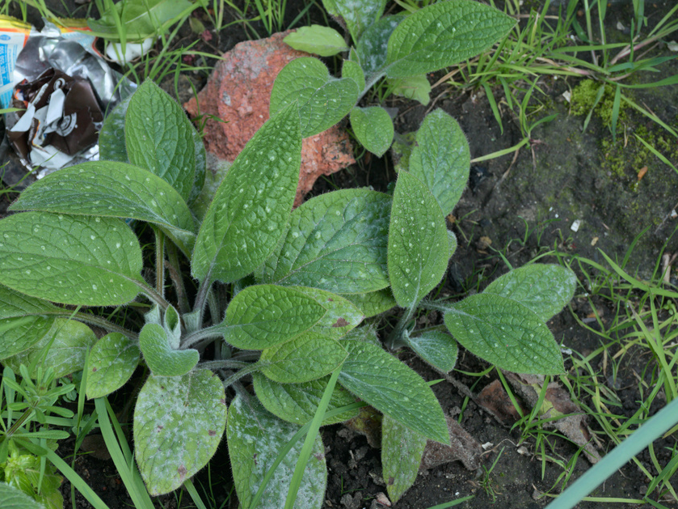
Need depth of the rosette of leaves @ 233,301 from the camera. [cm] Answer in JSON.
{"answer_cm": 37.0}
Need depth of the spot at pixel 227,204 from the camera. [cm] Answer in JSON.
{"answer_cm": 35.8}
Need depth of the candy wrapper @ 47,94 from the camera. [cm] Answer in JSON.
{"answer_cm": 45.5}
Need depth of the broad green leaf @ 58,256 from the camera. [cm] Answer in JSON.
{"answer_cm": 35.8}
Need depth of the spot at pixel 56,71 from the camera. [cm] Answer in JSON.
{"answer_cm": 45.7}
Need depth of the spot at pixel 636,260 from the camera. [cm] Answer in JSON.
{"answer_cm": 46.2}
